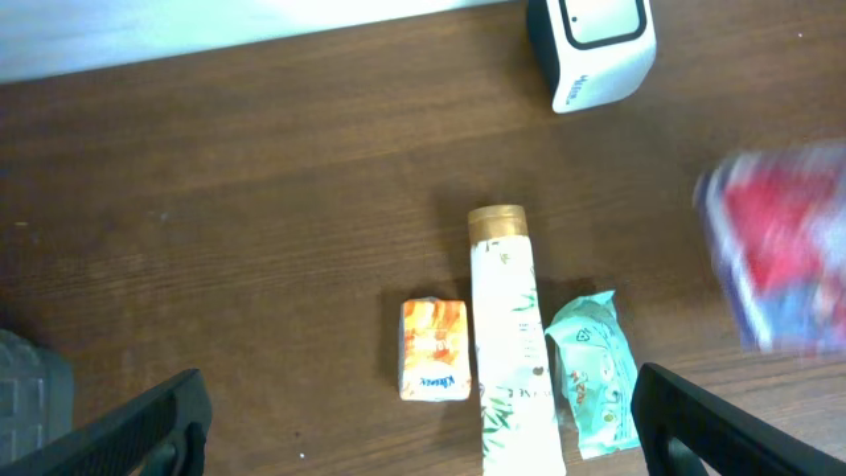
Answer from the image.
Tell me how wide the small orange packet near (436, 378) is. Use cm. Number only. 5.4
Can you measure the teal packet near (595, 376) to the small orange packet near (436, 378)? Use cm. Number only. 11.8
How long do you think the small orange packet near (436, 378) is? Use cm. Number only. 7.7
